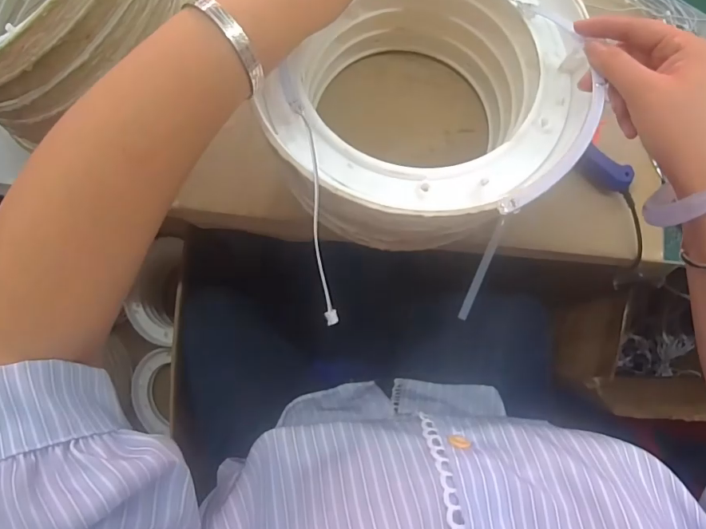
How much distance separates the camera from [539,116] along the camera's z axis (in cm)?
28.0

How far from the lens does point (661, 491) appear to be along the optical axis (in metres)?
0.20

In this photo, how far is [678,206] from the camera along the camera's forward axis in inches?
8.53

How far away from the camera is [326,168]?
0.922 feet

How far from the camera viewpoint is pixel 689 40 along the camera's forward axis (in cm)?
19.4

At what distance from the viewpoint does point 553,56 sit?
0.29 meters

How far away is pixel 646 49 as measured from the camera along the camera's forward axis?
215 millimetres

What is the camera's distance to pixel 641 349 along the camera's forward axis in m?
0.88

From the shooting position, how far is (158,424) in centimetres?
104.1
